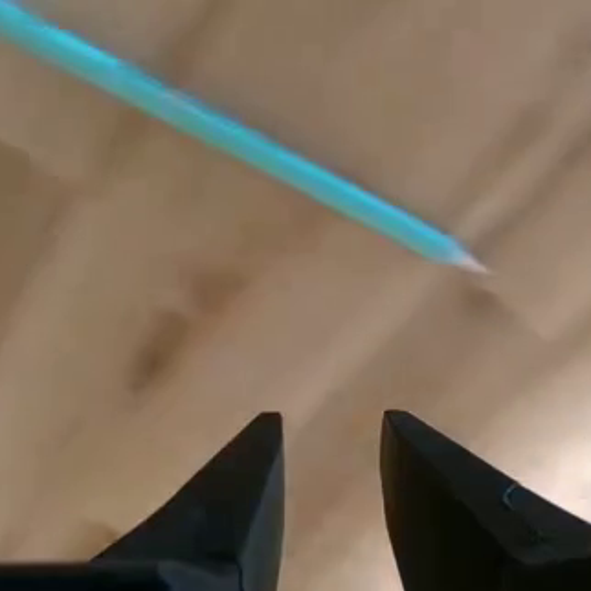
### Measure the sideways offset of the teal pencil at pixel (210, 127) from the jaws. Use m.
0.026 metres to the left.

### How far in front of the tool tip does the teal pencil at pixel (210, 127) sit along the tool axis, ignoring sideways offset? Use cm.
That'd be 5.8 centimetres.

